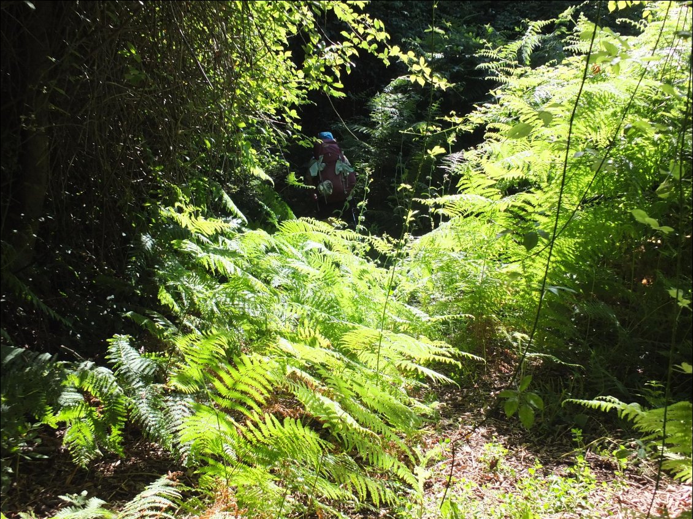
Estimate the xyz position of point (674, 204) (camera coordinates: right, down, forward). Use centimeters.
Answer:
(167, -28, 247)

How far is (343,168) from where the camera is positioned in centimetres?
636

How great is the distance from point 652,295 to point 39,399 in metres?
2.69

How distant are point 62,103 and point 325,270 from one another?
5.37ft

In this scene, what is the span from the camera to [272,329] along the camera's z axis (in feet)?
8.29

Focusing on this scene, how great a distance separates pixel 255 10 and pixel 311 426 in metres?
1.91

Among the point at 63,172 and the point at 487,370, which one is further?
the point at 487,370

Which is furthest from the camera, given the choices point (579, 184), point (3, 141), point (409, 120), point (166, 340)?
point (409, 120)

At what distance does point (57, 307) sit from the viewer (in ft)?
7.22

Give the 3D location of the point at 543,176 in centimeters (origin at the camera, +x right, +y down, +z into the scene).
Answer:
(117, -49, 290)

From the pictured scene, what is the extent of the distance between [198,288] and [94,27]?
1.23 meters

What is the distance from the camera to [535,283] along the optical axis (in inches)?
108

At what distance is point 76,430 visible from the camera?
1617mm

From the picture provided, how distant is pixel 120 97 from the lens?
201 centimetres

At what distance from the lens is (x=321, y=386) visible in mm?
2084

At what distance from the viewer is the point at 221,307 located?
8.18 feet

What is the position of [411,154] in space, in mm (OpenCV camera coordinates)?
(907, -1470, 6828)

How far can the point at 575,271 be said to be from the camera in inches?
104

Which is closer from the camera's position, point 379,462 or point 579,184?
point 379,462

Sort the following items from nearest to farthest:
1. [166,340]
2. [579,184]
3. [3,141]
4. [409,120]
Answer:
[3,141] < [166,340] < [579,184] < [409,120]

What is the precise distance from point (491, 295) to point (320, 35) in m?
1.70

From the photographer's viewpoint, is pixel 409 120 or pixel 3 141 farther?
pixel 409 120

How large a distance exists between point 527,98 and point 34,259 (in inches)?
134
